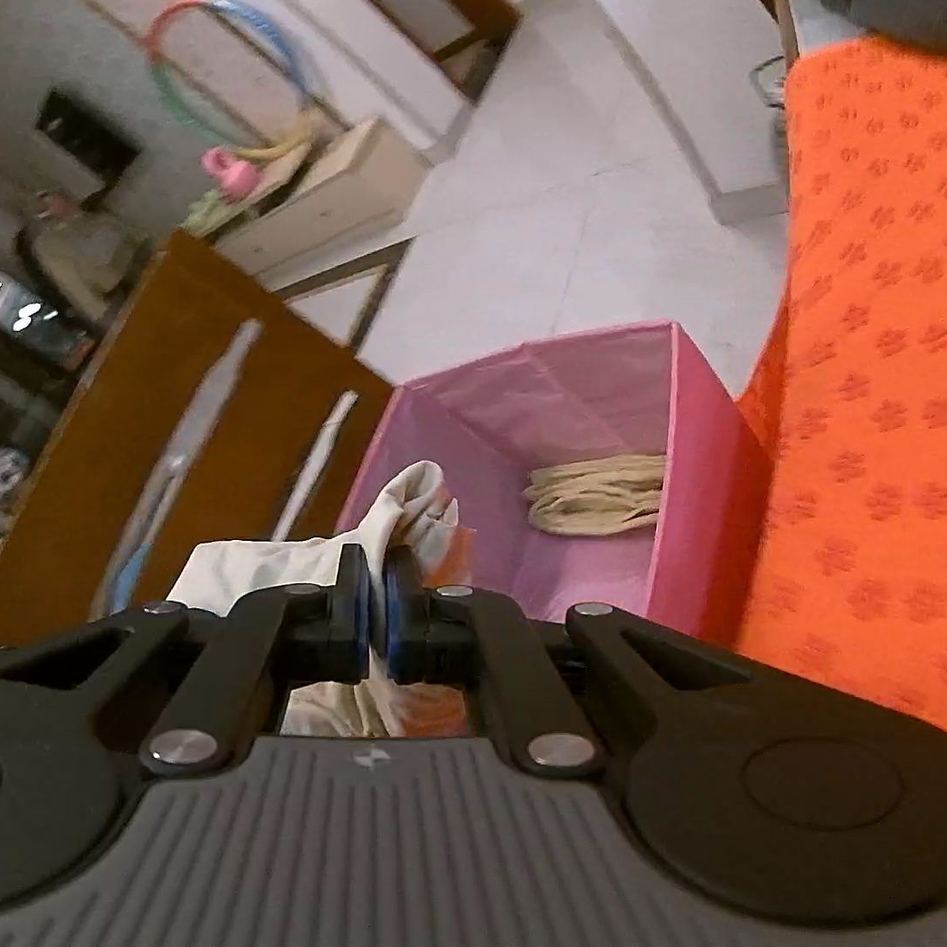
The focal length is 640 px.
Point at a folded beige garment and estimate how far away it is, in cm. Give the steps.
Position in the image: (599, 495)
Opposite edges: (592, 459), (605, 538)
Size in pixels = √((605 - 592)² + (538 - 459)²) = 80 px
Actual size ≈ 7.6 cm
Depth = focal length · actual size / size in pixels = 640 · 7.6 / 80 = 60.8 cm
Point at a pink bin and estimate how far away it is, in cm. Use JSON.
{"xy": [564, 387], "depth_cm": 51.8}
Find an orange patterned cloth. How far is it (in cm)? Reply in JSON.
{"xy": [927, 430], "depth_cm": 14.9}
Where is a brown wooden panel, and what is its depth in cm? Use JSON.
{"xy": [184, 413], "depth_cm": 56.9}
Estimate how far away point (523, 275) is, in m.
1.754
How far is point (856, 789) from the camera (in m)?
0.040
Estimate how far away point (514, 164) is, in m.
2.132
